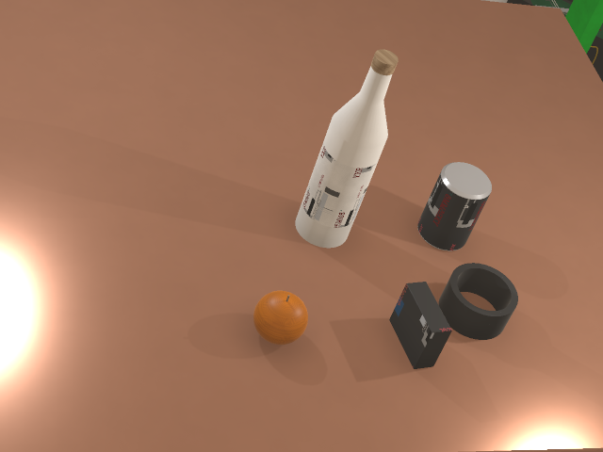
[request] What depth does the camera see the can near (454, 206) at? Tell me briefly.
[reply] Roughly 169 centimeters.
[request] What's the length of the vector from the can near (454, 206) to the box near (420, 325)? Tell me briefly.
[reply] Looks like 22 centimeters.
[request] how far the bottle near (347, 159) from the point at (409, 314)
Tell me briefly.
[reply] Around 21 centimeters, point to point.
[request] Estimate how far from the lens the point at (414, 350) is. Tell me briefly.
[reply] Around 157 centimeters.
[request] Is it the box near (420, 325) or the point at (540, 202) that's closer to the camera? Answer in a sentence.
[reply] The box near (420, 325) is closer to the camera.
